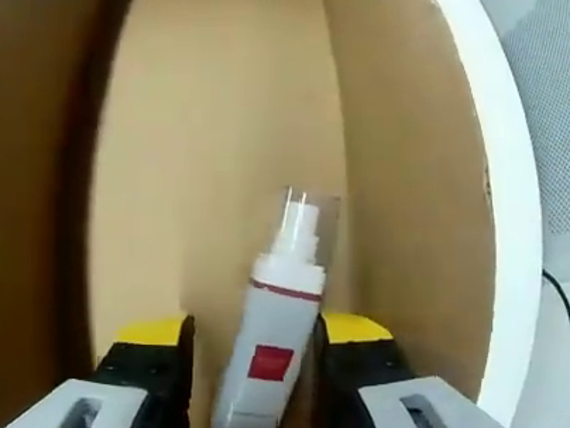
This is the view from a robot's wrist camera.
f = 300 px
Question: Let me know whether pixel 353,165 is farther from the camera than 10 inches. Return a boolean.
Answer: false

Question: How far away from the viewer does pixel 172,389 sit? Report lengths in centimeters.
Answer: around 7 centimeters

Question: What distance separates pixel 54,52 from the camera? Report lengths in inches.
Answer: around 4 inches

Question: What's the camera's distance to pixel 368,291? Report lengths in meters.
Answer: around 0.13 meters

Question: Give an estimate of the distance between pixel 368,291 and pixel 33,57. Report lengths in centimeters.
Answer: around 18 centimeters

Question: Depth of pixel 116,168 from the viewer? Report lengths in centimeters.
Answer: around 13 centimeters

